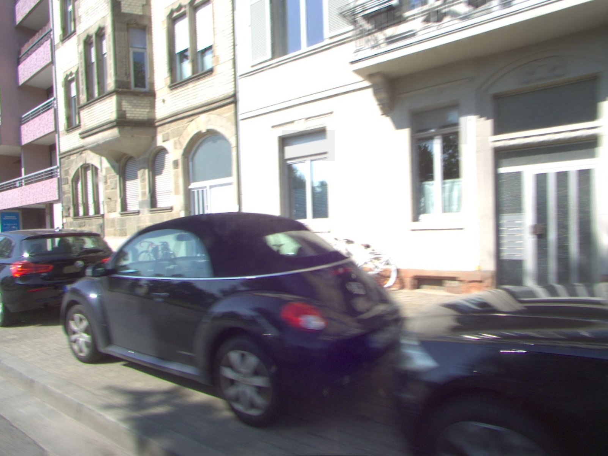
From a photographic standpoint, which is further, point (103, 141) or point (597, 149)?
point (103, 141)

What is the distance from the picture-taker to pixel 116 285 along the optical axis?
11.9 feet

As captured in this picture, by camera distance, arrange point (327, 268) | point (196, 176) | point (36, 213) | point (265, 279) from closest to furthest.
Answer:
point (265, 279), point (327, 268), point (196, 176), point (36, 213)

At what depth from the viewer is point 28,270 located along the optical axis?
5.81 metres

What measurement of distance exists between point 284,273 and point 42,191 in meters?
19.3

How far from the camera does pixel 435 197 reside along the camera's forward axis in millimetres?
6977

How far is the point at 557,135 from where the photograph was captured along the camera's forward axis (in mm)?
5575

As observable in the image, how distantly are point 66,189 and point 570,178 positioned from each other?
1753 centimetres

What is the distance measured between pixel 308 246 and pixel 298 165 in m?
5.74

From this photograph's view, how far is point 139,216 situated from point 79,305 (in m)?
9.05

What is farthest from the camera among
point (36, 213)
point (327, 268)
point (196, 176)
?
point (36, 213)

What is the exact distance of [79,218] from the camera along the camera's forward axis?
1535 cm

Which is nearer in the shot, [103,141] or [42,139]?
[103,141]

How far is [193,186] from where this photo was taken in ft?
36.4

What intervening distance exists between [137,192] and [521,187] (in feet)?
38.2

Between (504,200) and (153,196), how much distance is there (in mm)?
10227

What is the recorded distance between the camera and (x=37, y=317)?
6.54 m

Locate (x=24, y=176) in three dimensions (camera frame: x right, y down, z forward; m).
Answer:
(-16.33, -2.87, 23.13)

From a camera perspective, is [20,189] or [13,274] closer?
[13,274]

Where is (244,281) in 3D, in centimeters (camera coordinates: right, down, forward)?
(-44, 38, 277)

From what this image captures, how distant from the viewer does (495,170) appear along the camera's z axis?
6.26 meters

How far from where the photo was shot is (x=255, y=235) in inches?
123

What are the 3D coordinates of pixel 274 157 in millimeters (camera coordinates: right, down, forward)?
(-666, -1601, 8907)
